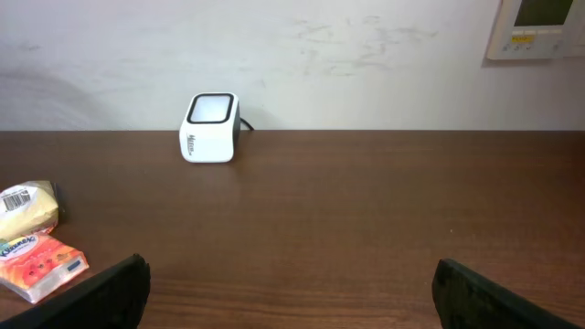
Along the tool axis, the orange carton at x=41, y=263 sits beyond the tool tip by 15cm.
Measured against the claw, the orange carton at x=41, y=263 lies left.
